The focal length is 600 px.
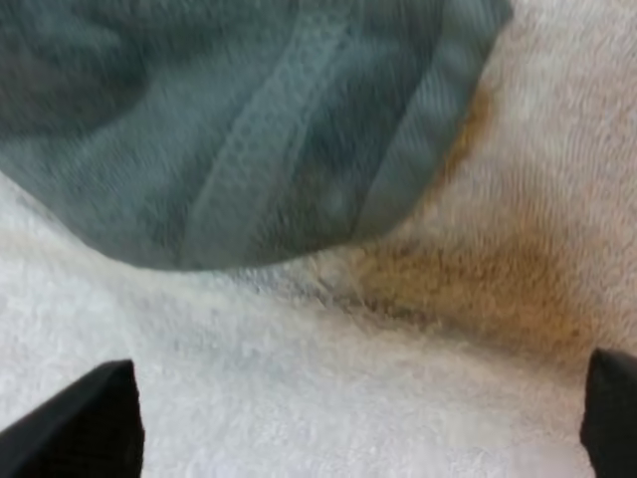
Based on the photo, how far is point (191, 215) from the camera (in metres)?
0.272

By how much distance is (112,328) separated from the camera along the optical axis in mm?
294

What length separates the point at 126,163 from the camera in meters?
0.277

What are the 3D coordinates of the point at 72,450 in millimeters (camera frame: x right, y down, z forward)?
(-32, 25, 77)

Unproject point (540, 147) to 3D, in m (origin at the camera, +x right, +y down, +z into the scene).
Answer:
(0.093, -0.043, 0.263)

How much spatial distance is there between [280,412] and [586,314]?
0.145 meters

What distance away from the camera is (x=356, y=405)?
0.925 feet

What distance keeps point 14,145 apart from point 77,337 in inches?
3.78

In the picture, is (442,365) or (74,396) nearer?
(74,396)

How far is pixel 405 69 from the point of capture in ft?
0.856

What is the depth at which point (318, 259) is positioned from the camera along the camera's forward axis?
279 millimetres

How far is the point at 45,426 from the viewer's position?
0.075 metres

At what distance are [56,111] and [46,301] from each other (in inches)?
3.59

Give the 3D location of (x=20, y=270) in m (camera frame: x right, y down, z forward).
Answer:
(-0.149, 0.011, 0.298)

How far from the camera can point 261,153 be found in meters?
0.264

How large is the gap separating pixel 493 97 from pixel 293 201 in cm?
9.8

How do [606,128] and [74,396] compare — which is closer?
[74,396]

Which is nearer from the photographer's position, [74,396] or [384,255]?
[74,396]

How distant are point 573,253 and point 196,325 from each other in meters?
0.174

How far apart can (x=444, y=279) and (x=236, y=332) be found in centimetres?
10.0

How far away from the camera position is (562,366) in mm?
269
